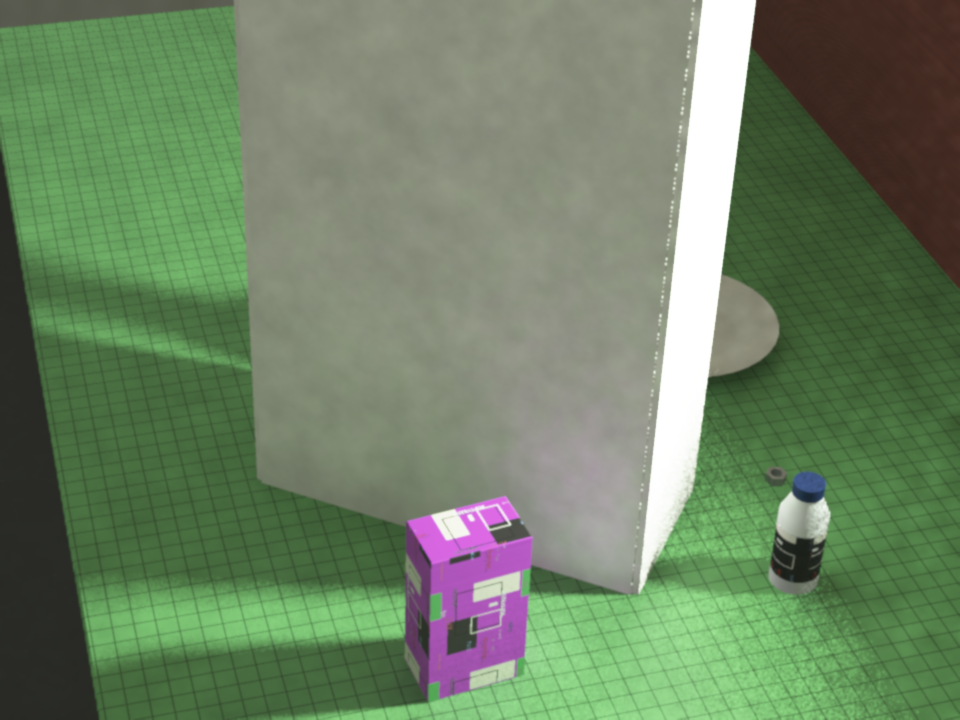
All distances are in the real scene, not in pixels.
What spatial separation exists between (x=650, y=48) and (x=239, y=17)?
37.0 centimetres

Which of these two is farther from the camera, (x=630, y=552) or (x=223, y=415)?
(x=223, y=415)

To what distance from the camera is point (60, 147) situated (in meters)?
2.455

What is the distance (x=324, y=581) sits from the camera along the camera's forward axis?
71.51 inches

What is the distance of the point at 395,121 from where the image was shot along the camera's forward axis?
1.620 m

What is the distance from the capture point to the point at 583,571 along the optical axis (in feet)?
5.976

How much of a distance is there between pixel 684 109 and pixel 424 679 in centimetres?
55.5

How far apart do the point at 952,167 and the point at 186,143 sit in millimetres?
965

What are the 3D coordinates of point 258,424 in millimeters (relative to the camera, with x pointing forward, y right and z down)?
(1891, -219, 64)

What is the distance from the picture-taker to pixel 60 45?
8.798 feet

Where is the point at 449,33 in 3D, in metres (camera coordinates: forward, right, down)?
(1.551, -0.025, -0.265)

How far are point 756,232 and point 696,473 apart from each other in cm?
48.1

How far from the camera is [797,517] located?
177.3 cm

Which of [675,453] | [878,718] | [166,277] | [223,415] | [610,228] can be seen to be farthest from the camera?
[166,277]

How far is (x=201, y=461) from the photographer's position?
1954 millimetres

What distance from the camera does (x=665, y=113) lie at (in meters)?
1.513

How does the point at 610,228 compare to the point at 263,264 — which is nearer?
the point at 610,228
